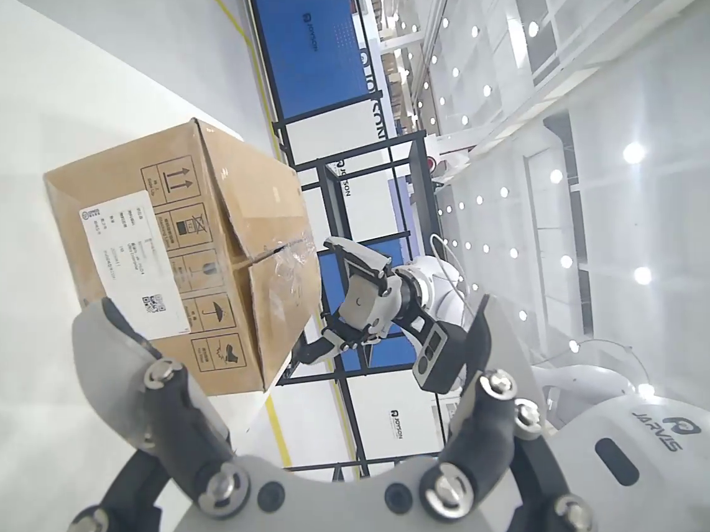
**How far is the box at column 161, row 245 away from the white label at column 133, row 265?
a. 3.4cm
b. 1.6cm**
a

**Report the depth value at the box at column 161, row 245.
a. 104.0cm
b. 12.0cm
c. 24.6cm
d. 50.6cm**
c

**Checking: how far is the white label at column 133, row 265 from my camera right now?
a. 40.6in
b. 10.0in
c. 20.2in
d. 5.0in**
b

